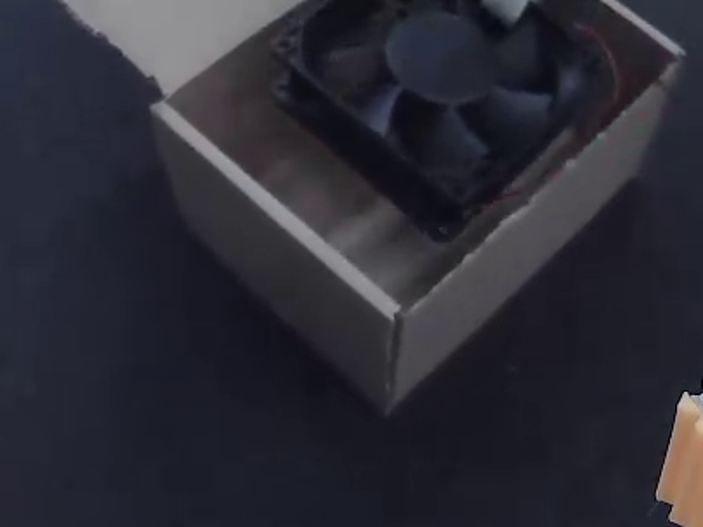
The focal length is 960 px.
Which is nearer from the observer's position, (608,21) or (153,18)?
(153,18)

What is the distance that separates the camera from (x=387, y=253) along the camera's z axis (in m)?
0.42

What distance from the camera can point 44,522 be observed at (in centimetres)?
35.8

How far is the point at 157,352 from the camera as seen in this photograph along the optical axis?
1.299 feet

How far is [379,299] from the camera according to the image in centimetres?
30.6

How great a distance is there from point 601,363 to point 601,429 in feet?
0.10

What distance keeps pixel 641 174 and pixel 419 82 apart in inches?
6.16

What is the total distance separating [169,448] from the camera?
14.79 inches

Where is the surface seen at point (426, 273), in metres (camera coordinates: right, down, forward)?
(0.032, 0.004, 0.414)

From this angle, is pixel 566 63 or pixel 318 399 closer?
pixel 566 63

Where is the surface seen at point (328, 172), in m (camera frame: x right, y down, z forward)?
(-0.010, -0.042, 0.439)

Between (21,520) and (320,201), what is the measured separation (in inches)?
7.61

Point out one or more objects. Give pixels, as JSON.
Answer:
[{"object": "thin red wire", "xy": [617, 84]}]

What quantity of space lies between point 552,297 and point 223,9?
7.28 inches

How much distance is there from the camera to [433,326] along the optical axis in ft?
1.12

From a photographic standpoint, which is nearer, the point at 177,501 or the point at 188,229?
the point at 177,501

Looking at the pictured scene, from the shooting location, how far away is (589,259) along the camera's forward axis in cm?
41.9

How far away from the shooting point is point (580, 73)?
0.35 metres
